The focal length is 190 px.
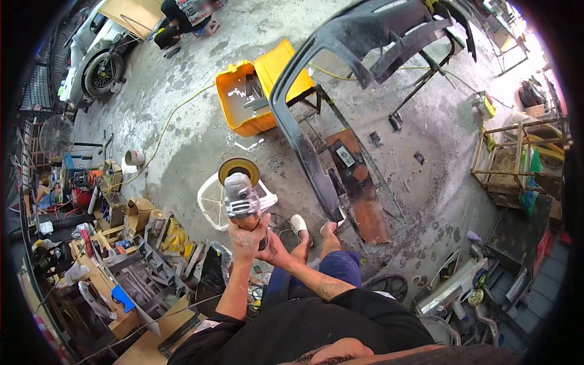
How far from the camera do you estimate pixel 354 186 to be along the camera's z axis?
777 millimetres

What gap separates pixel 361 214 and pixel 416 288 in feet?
4.232

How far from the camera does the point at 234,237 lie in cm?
39.9

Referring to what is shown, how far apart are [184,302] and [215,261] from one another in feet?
3.127

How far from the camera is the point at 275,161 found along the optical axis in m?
1.418

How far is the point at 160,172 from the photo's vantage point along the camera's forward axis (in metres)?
1.628

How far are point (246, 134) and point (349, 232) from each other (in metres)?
1.052

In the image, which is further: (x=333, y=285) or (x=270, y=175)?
(x=270, y=175)

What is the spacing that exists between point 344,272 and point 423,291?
1.399m

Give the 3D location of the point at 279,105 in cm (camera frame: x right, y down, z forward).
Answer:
(-4.4, -31.1, 63.9)

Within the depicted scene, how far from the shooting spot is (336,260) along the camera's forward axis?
2.373 ft

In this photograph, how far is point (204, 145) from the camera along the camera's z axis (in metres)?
1.510

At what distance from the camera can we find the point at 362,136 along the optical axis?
1.310 metres

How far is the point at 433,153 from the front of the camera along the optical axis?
4.061ft

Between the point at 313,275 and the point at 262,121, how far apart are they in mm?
760

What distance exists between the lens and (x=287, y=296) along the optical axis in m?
0.539

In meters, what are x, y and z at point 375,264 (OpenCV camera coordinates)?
(0.733, 0.648, 1.406)

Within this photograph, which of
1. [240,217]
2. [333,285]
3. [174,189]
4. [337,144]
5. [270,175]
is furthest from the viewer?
[174,189]

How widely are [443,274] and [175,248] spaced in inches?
104.82

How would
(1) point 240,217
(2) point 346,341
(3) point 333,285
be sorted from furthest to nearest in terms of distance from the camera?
(3) point 333,285, (1) point 240,217, (2) point 346,341

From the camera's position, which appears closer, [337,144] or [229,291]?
[229,291]

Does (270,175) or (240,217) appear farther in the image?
(270,175)

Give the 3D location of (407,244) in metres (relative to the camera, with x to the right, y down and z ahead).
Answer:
(0.980, 0.458, 1.303)
